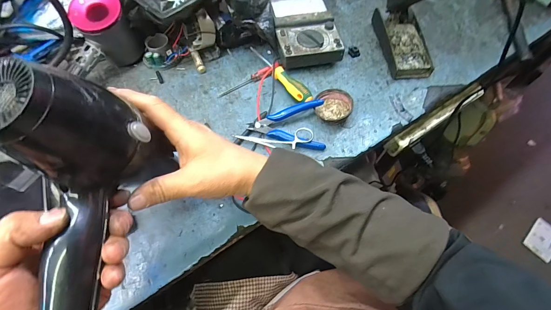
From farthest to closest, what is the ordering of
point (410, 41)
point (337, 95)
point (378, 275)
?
point (410, 41), point (337, 95), point (378, 275)

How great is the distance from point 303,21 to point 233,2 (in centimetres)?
14.5

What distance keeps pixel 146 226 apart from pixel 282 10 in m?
0.440

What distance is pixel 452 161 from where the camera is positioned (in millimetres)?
1279

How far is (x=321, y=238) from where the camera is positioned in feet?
1.006

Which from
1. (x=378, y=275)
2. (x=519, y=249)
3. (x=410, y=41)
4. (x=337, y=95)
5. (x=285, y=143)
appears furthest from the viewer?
(x=519, y=249)

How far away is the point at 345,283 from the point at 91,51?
529 millimetres

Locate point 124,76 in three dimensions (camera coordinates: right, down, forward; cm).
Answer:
(-28.0, -14.5, 52.0)

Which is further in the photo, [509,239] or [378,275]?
[509,239]

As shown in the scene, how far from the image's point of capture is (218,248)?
14.72 inches

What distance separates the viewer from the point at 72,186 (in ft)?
0.737

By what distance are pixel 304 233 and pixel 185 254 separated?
0.168 m

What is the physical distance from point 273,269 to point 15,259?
0.374 m

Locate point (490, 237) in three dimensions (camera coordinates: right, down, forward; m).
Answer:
(0.913, 0.349, 1.198)

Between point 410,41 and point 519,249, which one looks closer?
point 410,41

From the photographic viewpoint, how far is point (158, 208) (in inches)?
15.69

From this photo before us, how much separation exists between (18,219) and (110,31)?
38.1 cm

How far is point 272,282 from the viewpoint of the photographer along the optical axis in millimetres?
487

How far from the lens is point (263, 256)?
0.504 meters

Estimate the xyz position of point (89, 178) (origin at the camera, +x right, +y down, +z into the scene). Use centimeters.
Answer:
(-15.7, 2.0, 23.7)

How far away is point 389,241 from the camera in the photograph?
291 millimetres

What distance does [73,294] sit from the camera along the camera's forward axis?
0.201 metres

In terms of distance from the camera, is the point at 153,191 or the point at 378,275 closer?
the point at 153,191
